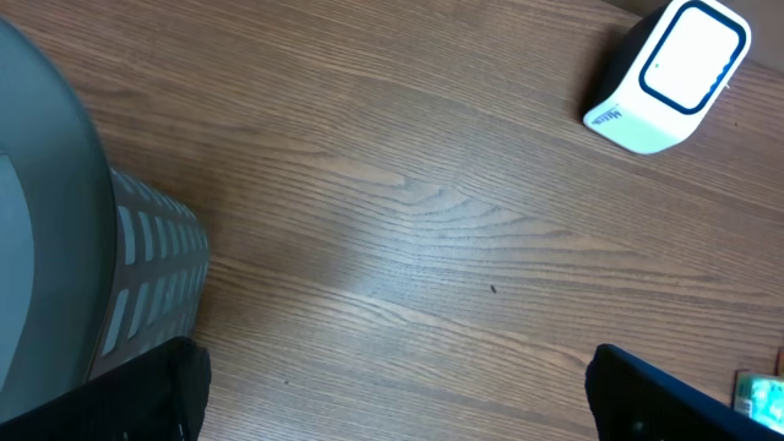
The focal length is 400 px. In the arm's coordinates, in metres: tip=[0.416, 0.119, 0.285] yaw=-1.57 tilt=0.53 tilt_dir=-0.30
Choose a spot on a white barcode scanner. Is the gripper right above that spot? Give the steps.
White barcode scanner: at (684, 48)
Where the gripper would land: (341, 271)
Gap right in the picture ≈ 0.301 m
Gap up in the picture ≈ 0.205 m
Picture right, in the arm's axes = (cos(yaw), sin(yaw)) = (cos(-1.57), sin(-1.57)) = (0.001, -1.000)
Picture up, in the arm's axes = (-sin(yaw), cos(yaw)) = (1.000, 0.001)
Move = gap right * picture right + gap up * picture up = 0.301 * (0.001, -1.000) + 0.205 * (1.000, 0.001) = (0.205, -0.301) m
New position = tip + move = (0.416, 0.119) + (0.205, -0.301) = (0.621, -0.182) m
Distance to move = sqrt(0.205^2 + (-0.301)^2) = 0.364 m
Lined up (within 0.02 m)? 0.364 >= 0.02, so no
